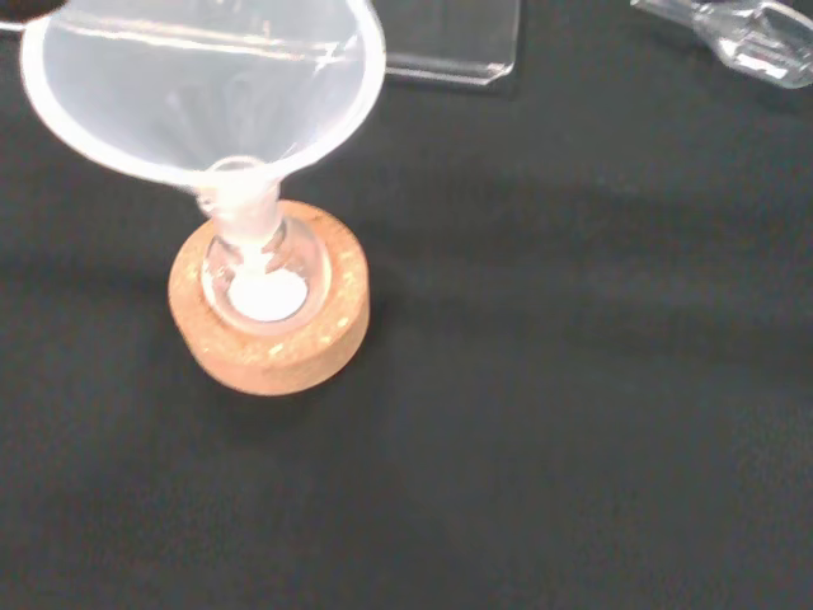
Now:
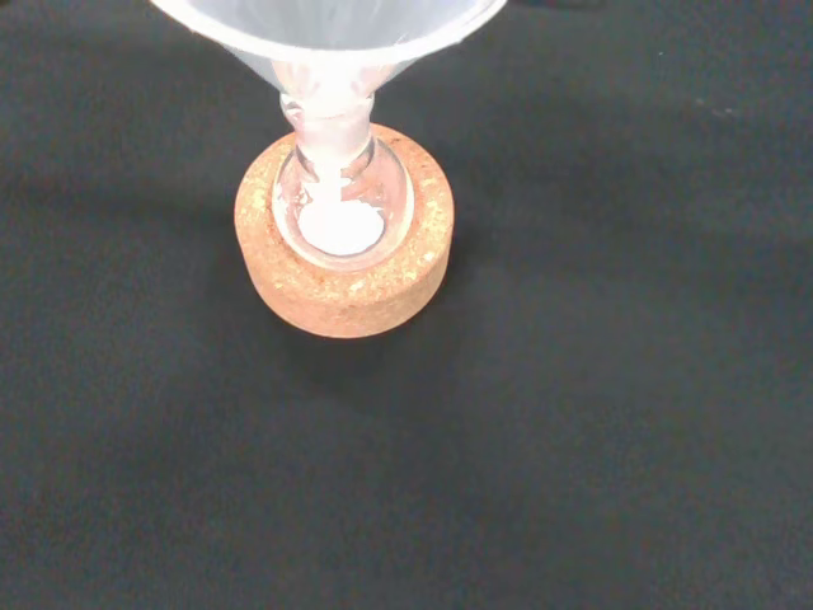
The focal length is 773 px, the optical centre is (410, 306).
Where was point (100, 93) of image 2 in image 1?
[62, 174]
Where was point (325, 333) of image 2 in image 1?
[252, 391]
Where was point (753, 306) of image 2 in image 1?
[640, 366]
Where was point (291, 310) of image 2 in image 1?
[220, 371]
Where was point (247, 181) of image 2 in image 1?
[181, 255]
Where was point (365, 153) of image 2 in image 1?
[278, 234]
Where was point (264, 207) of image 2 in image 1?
[196, 279]
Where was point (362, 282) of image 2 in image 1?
[281, 346]
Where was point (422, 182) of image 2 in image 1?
[340, 255]
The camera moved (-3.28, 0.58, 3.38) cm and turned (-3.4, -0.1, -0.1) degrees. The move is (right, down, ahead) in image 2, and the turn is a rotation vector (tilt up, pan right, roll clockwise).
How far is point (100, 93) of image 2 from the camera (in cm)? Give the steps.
In image 1: (62, 174)
Lens distortion: small
With the camera's turn undone = (62, 174) rotated by (3.4, 0.1, 0.1) degrees = (60, 126)
Parallax in x = 60 - 100 = -40 px
Pixels from centre = 60 - 410 = -350 px
Depth = (focal length · move right - pixels from centre · move ahead) / parallax = (773 · (-3.28) - (-350) · 3.38) / (-40) = (-2535.44 - (-1183)) / (-40) = -1352.44 / (-40) = 33.8 cm
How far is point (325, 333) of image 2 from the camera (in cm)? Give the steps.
In image 1: (252, 391)
Lens distortion: small
With the camera's turn undone = (252, 391) rotated by (3.4, 0.1, 0.1) degrees = (254, 345)
Parallax in x = 254 - 325 = -71 px
Pixels from centre = 254 - 410 = -156 px
Depth = (focal length · move right - pixels from centre · move ahead) / parallax = (773 · (-3.28) - (-156) · 3.38) / (-71) = (-2535.44 - (-527.28)) / (-71) = -2008.16 / (-71) = 28.3 cm
